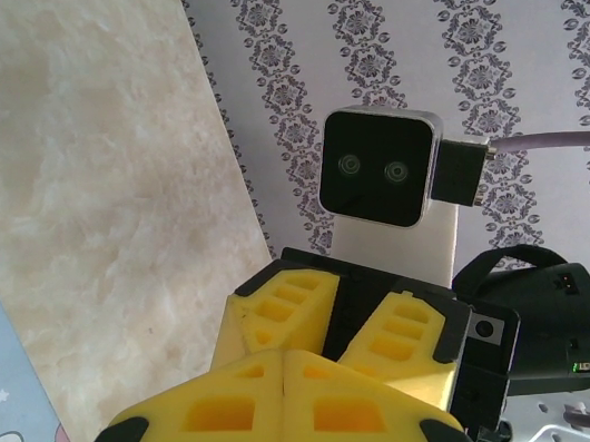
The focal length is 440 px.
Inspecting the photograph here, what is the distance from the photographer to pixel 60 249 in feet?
1.059

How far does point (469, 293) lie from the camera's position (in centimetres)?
23.1

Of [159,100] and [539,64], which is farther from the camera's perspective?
[539,64]

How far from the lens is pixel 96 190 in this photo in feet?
1.203

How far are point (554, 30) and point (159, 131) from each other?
0.491 meters

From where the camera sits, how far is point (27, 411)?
201 millimetres

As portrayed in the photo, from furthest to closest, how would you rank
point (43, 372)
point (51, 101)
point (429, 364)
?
point (51, 101) > point (43, 372) > point (429, 364)

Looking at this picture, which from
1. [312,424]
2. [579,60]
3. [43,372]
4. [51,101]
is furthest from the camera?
[579,60]

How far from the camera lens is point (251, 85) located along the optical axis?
2.182 feet

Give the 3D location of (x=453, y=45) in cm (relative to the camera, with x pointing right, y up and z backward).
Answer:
(20.8, 23.1, -57.4)

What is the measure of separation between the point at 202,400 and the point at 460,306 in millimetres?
99

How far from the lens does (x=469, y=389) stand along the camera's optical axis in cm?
16.3

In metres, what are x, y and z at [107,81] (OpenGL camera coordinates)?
(-0.178, 0.132, -0.405)

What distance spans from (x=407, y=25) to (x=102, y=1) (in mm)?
379

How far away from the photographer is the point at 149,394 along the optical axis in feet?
1.238

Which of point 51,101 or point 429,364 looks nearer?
point 429,364

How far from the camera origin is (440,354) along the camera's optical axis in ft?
0.373

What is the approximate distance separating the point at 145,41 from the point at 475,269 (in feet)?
1.370

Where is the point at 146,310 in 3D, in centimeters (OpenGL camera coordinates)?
(-13.5, -8.1, -39.5)

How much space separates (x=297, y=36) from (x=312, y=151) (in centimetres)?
16.9

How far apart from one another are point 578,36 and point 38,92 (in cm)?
59.5

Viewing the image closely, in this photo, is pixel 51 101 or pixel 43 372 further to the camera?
pixel 51 101

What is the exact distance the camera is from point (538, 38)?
546 mm
